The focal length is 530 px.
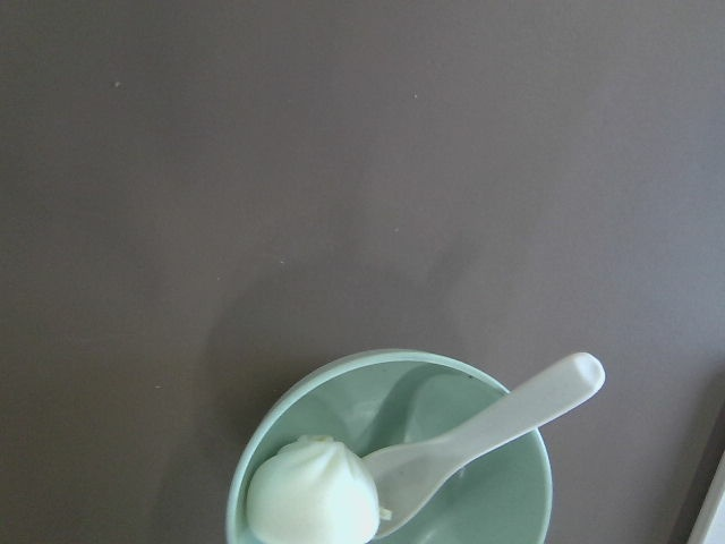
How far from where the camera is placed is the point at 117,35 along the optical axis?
0.220 meters

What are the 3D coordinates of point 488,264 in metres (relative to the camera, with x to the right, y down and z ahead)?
(0.063, -0.005, 0.264)

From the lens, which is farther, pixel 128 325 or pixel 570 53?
pixel 570 53

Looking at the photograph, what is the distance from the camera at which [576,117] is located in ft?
0.860

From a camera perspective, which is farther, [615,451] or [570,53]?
[615,451]

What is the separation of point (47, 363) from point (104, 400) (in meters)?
0.029

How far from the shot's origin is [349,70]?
0.783 ft

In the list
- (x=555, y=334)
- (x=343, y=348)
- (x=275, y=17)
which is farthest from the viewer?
(x=555, y=334)

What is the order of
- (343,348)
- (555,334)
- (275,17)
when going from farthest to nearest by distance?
(555,334) → (343,348) → (275,17)

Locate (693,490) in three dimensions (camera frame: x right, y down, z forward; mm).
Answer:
(194, 126, 308)

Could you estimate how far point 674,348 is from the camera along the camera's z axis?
0.958 feet

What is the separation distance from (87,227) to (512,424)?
0.669 feet

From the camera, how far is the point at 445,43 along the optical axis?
245 millimetres

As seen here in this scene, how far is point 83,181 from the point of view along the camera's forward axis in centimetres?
22.5

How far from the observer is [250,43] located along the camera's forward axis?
22.9 centimetres

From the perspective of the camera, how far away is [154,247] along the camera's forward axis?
234mm

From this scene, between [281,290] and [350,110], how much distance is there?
0.292 feet

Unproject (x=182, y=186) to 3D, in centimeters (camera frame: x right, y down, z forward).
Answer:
(-7.9, -3.9, 23.3)

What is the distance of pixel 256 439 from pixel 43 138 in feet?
0.502

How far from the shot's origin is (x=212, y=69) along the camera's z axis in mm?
228

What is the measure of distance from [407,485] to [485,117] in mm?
178

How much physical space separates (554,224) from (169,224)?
18.7cm

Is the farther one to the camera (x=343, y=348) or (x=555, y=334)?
(x=555, y=334)
